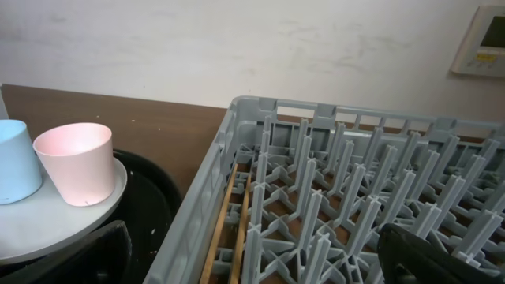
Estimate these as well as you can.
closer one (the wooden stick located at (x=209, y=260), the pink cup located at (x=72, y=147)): The wooden stick
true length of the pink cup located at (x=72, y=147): 10 cm
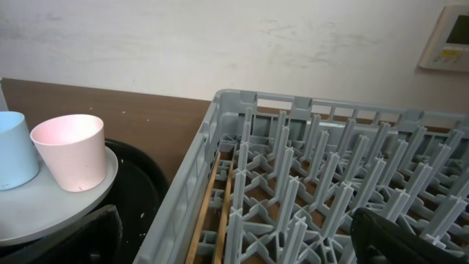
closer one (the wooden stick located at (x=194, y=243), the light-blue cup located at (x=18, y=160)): The wooden stick
